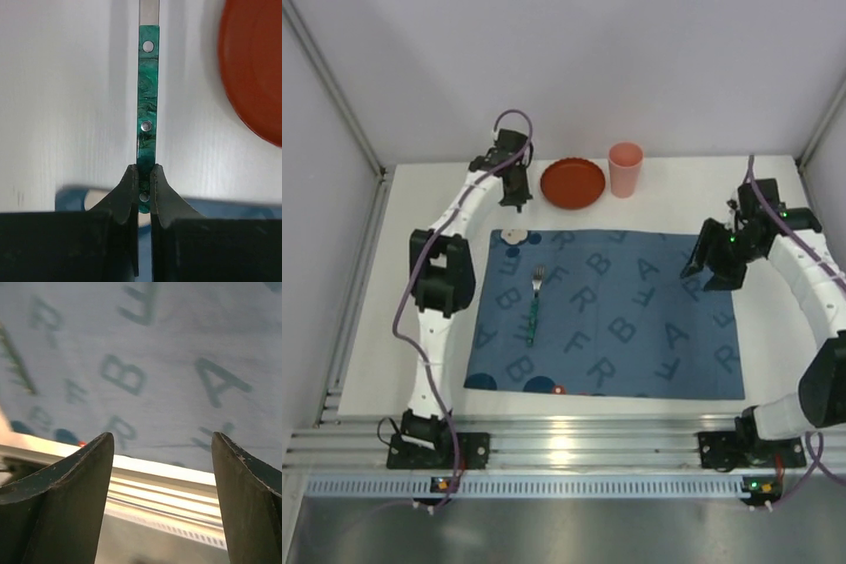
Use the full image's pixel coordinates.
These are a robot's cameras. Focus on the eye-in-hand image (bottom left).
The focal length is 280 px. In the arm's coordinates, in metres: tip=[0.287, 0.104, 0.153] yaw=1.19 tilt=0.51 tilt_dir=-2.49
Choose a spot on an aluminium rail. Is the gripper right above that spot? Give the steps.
Aluminium rail: pixel (155, 487)
Going straight down, the gripper lands at: (229, 340)
Gap right in the image ≈ -0.087 m
Gap up in the image ≈ -0.285 m
Image right, in the arm's axes = (cos(yaw), sin(yaw)) = (cos(1.19), sin(1.19)) = (0.372, 0.928)
Image up, in the arm's axes = (-sin(yaw), cos(yaw)) = (-0.928, 0.372)
Move = gap right · image right + gap up · image up = -0.087 · (0.372, 0.928) + (-0.285) · (-0.928, 0.372) = (0.232, -0.187) m
Goal = tip + move = (0.287, 0.104) + (0.232, -0.187) = (0.519, -0.083) m
Length of the move = √(0.232² + (-0.187)²) = 0.298 m
Lined up (within 0.02 m)? 0.298 ≥ 0.02, so no
